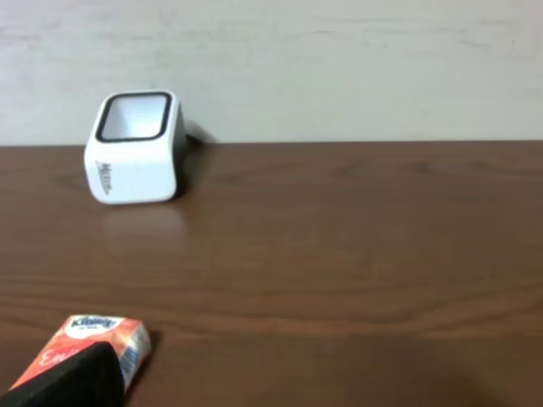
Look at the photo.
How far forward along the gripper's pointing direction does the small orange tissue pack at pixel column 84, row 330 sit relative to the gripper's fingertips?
around 6.3 in
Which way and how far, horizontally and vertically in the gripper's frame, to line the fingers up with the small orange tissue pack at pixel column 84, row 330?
left by 6.5 in and down by 4.7 in
